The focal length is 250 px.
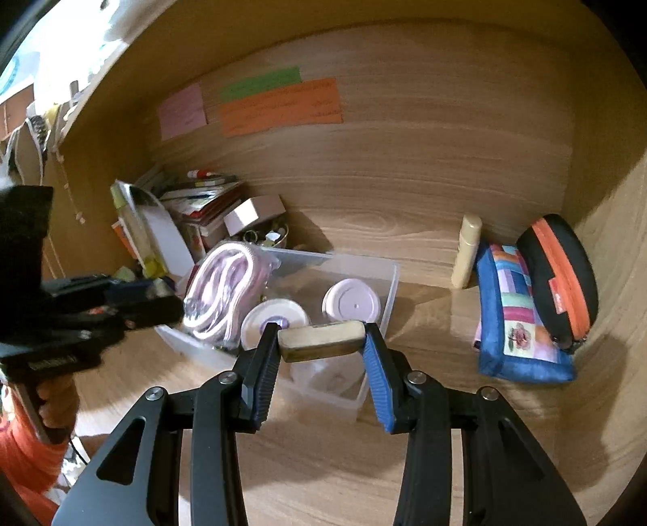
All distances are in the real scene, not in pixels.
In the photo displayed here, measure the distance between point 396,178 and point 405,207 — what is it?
1.71 inches

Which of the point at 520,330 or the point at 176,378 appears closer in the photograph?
the point at 520,330

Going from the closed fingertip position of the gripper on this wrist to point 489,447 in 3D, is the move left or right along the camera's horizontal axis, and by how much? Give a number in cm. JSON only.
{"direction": "right", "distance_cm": 4.4}

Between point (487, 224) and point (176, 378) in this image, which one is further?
point (487, 224)

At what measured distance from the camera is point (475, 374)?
21.0 centimetres

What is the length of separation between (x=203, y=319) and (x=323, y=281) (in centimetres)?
15.0

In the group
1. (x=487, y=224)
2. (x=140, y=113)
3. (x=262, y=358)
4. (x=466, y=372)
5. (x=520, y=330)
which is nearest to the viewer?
(x=262, y=358)

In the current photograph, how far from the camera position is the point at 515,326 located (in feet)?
0.577

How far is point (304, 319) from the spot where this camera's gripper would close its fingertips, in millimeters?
94

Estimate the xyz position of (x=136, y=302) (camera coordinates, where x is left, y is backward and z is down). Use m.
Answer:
(0.110, -0.119, 0.020)

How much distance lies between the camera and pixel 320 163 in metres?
0.329

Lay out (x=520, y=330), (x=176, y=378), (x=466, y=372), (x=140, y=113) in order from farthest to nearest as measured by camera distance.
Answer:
(x=140, y=113)
(x=176, y=378)
(x=466, y=372)
(x=520, y=330)

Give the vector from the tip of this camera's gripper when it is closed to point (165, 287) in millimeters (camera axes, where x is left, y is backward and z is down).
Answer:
(112, -27, -23)

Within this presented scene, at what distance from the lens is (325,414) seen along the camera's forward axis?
8.30 inches

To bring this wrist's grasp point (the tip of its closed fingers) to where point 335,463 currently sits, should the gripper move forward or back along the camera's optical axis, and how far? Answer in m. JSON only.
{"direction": "forward", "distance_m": 0.041}

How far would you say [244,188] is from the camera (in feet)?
1.324

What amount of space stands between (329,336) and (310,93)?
30.3cm

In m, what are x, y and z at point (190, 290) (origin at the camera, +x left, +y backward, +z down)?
(0.146, -0.254, 0.024)

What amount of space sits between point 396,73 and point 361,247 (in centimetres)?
26.1

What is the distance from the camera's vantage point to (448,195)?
0.285 metres

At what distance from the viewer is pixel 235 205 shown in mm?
394

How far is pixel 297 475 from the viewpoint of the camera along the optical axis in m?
0.164

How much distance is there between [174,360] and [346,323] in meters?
0.284

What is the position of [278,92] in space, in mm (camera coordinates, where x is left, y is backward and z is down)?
(57, -278, -244)

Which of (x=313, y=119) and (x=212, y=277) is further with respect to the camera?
(x=313, y=119)

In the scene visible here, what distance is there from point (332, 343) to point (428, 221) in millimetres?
276

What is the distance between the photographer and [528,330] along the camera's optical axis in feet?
0.557
